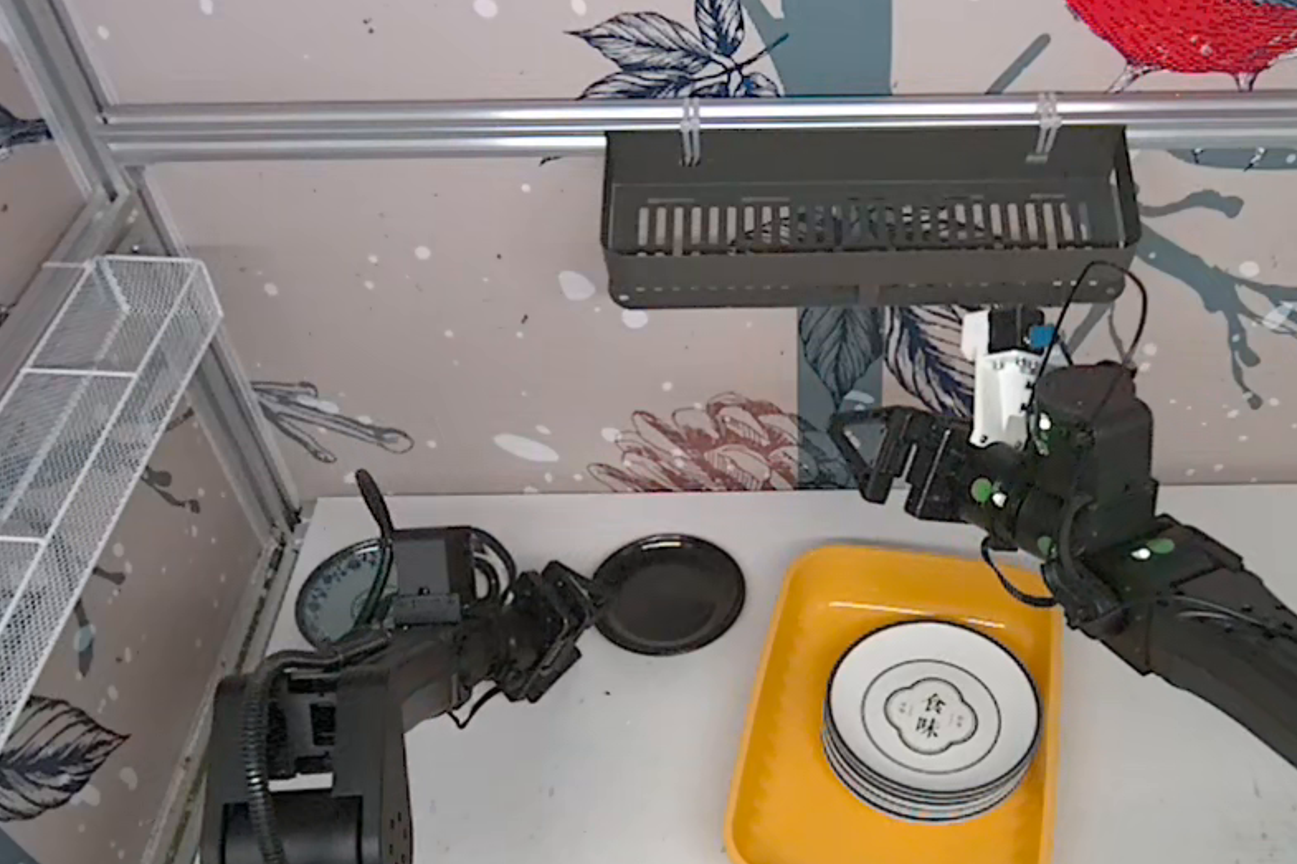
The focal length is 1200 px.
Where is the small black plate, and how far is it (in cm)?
(661, 593), 113.4 cm
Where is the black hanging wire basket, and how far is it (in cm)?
(696, 215), 95.2 cm
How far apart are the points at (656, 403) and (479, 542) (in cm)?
31.0
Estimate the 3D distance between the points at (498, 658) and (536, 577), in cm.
8.4
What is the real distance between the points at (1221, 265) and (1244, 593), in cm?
53.9
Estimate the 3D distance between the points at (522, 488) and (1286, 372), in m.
0.77
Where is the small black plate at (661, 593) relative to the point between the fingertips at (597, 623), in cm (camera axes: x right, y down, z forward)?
5.4, -2.7, 4.0
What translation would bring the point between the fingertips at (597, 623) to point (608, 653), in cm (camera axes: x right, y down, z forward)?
1.0, 2.7, 0.3
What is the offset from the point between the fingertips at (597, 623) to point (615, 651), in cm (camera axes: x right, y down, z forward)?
1.6, 2.6, 0.3
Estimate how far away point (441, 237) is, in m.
1.03
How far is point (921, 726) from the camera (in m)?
1.00
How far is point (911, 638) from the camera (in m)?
1.05
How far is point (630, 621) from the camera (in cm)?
111.5
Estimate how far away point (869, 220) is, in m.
1.06
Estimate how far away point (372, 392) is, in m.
1.17
